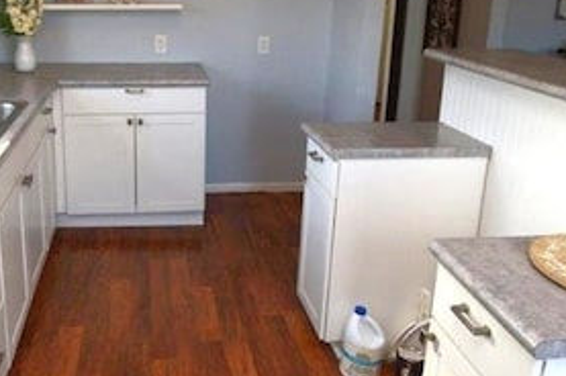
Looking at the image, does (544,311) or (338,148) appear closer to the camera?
(544,311)

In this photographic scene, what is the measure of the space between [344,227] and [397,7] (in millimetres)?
3786

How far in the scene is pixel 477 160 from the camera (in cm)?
234

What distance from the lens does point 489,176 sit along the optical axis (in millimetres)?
2373

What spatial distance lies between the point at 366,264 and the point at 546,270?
1.04 meters

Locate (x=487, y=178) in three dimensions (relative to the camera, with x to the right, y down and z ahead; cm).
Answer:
(78, -6, 238)

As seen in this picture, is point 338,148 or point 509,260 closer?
point 509,260

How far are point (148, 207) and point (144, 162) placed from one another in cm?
29

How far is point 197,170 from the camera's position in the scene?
3.33 metres

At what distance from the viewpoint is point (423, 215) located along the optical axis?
238 centimetres

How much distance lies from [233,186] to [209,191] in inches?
7.2

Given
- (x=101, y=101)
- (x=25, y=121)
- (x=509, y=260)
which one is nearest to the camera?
(x=509, y=260)

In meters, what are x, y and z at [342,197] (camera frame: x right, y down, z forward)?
(0.21, 0.02, 2.24)

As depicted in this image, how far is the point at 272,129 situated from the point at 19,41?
1801 millimetres

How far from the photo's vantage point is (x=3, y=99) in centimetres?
248

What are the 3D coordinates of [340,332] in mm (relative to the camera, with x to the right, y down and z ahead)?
(211, 574, 2490)

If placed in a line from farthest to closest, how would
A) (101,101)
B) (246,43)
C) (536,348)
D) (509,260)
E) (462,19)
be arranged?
(462,19), (246,43), (101,101), (509,260), (536,348)

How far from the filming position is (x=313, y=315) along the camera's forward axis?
258 centimetres

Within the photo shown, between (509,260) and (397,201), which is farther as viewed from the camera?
(397,201)

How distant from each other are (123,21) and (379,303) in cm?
231

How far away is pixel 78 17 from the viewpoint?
3350 millimetres

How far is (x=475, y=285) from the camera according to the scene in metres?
1.34

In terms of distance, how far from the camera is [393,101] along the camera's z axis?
229 inches
